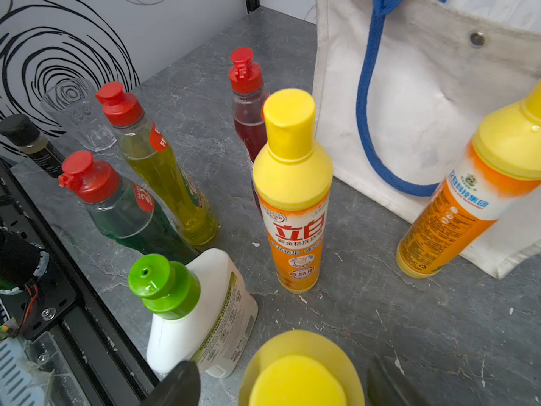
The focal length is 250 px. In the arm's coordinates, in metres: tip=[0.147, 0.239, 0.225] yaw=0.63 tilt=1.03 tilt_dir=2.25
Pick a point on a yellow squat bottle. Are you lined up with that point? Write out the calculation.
Yellow squat bottle: at (521, 146)
Spot straight below the gripper: (302, 388)
Offset right in the image ≈ 0.143 m
Offset up in the image ≈ 0.113 m
Image right, in the arm's axes = (cos(yaw), sin(yaw)) = (cos(0.63), sin(0.63)) = (0.808, 0.589)
Image up, in the arm's axes = (-sin(yaw), cos(yaw)) = (-0.589, 0.808)
Move = offset right × image right + offset up × image up = 0.143 × (0.808, 0.589) + 0.113 × (-0.589, 0.808) = (0.049, 0.176) m
Goal = tip + move = (0.147, 0.239) + (0.049, 0.176) = (0.196, 0.415) m
Distance to move = √(0.049² + 0.176²) = 0.183 m
Lined up (within 0.02 m)? 0.183 ≥ 0.02, so no
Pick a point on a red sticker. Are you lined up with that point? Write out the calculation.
Red sticker: at (145, 201)
Spot straight below the gripper: (302, 388)
Offset right in the image ≈ -0.123 m
Offset up in the image ≈ 0.122 m
Image right, in the arm's axes = (cos(yaw), sin(yaw)) = (cos(0.63), sin(0.63)) = (0.808, 0.589)
Image up, in the arm's axes = (-sin(yaw), cos(yaw)) = (-0.589, 0.808)
Move = offset right × image right + offset up × image up = -0.123 × (0.808, 0.589) + 0.122 × (-0.589, 0.808) = (-0.171, 0.026) m
Goal = tip + move = (0.147, 0.239) + (-0.171, 0.026) = (-0.024, 0.265) m
Distance to move = √((-0.171)² + 0.026²) = 0.173 m
Lined up (within 0.02 m)? 0.173 ≥ 0.02, so no
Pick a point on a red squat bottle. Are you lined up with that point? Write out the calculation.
Red squat bottle: at (251, 93)
Spot straight below the gripper: (302, 388)
Offset right in the image ≈ -0.034 m
Offset up in the image ≈ 0.214 m
Image right, in the arm's axes = (cos(yaw), sin(yaw)) = (cos(0.63), sin(0.63)) = (0.808, 0.589)
Image up, in the arm's axes = (-sin(yaw), cos(yaw)) = (-0.589, 0.808)
Move = offset right × image right + offset up × image up = -0.034 × (0.808, 0.589) + 0.214 × (-0.589, 0.808) = (-0.154, 0.153) m
Goal = tip + move = (0.147, 0.239) + (-0.154, 0.153) = (-0.007, 0.392) m
Distance to move = √((-0.154)² + 0.153²) = 0.217 m
Lined up (within 0.02 m)? 0.217 ≥ 0.02, so no
